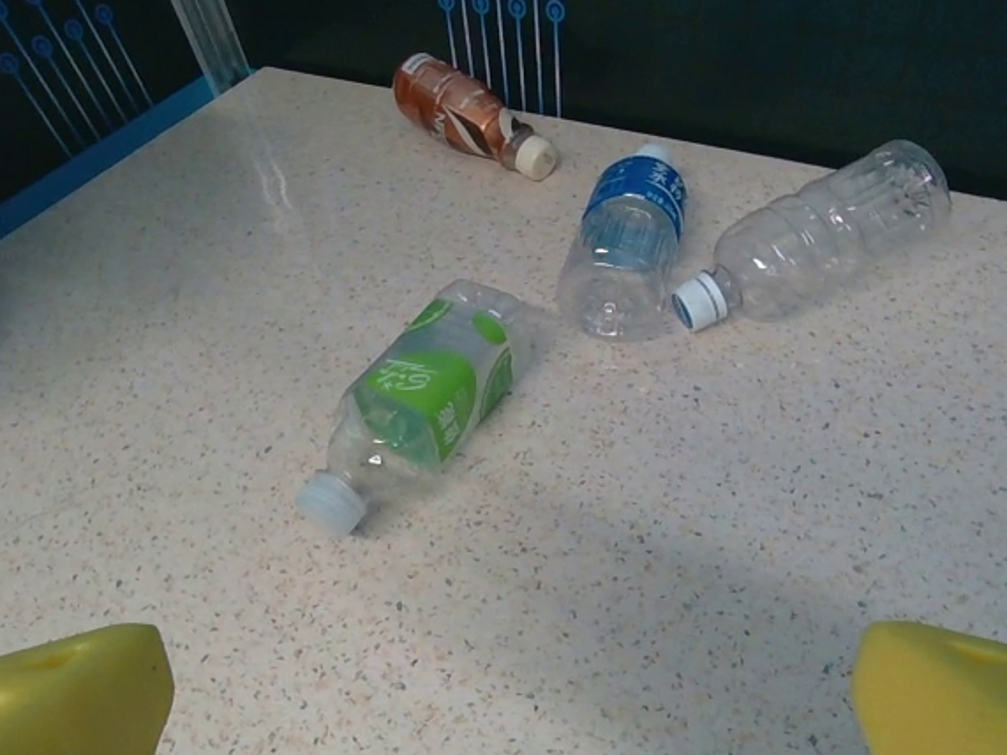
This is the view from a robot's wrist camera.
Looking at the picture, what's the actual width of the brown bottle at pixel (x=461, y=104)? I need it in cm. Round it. 5 cm
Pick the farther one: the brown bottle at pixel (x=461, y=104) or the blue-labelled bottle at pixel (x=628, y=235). the brown bottle
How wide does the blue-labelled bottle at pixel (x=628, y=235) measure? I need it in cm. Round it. 6 cm
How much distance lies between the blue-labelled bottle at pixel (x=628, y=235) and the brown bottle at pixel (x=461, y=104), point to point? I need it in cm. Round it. 24 cm
